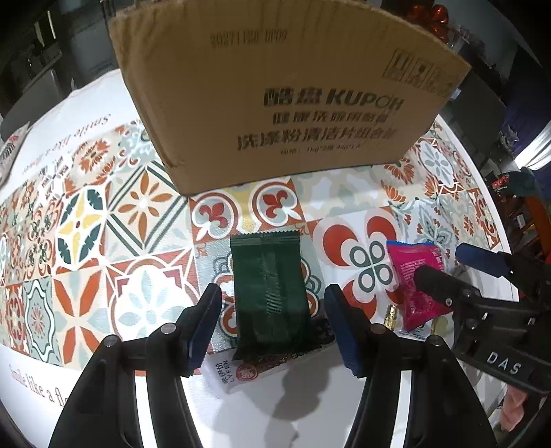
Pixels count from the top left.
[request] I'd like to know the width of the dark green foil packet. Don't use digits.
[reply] Two inches.
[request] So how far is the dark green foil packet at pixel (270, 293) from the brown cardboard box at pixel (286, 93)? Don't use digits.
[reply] Five inches.
